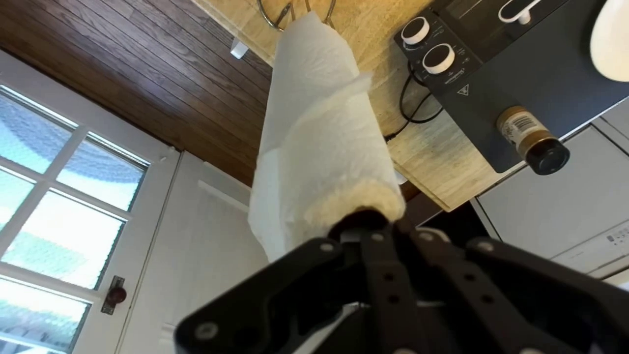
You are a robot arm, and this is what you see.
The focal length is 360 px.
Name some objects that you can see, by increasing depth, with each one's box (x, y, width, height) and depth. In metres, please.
1. white glass-paned door: [0, 52, 178, 302], 1.389 m
2. white appliance: [472, 103, 157, 174], 1.546 m

